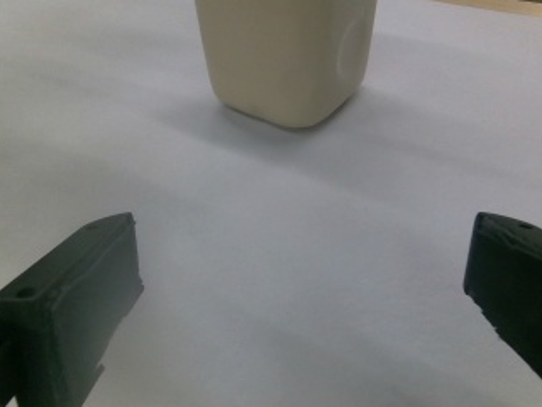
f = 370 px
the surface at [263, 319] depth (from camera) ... 5 inches
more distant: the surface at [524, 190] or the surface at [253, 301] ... the surface at [524, 190]
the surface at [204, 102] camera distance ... 10 inches
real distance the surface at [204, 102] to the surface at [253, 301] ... 6 inches
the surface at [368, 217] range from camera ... 7 inches
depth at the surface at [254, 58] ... 7 inches
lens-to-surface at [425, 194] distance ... 7 inches
